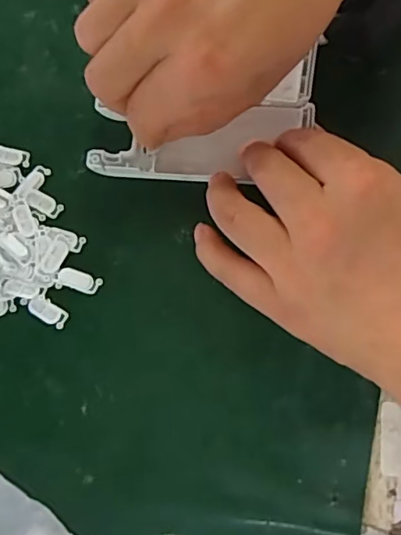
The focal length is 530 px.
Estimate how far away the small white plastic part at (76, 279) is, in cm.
24.3
